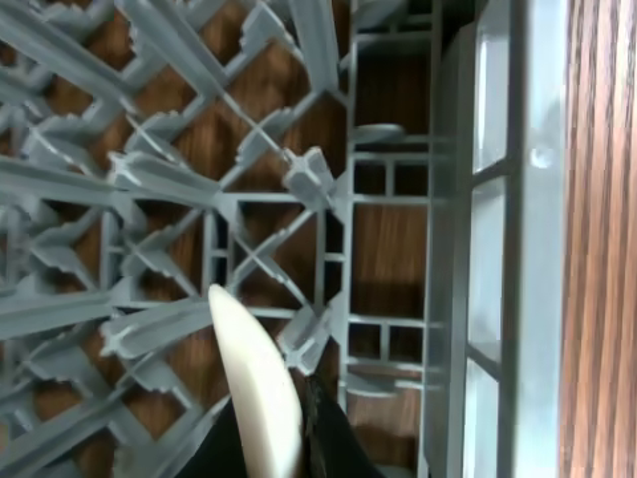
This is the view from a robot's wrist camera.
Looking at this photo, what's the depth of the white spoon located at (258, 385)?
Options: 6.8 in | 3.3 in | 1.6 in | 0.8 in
3.3 in
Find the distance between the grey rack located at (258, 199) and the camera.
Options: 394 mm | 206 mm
206 mm
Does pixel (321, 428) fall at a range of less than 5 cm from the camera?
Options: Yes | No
No
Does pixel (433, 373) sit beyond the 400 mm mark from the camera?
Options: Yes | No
No
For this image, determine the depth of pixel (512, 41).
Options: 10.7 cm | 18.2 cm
10.7 cm
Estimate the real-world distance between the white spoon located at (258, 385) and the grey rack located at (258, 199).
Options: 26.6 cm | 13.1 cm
13.1 cm
